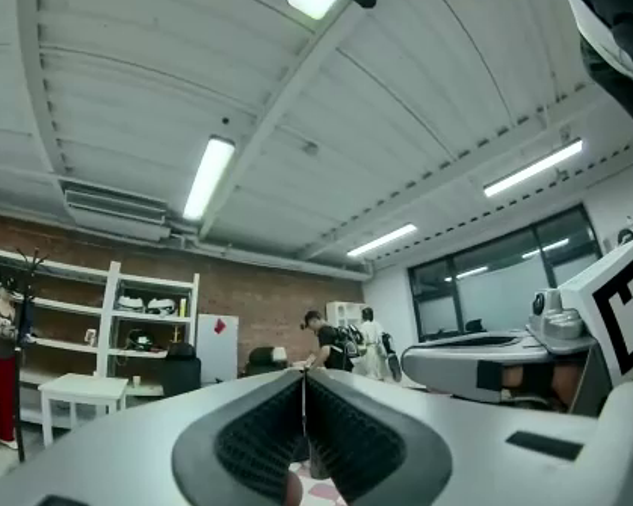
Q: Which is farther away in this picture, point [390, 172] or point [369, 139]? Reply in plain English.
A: Point [390, 172] is the farther one.
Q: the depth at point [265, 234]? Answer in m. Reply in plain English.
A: I'd estimate 3.80 meters.
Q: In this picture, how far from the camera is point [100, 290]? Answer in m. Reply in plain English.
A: Its depth is about 2.32 meters.
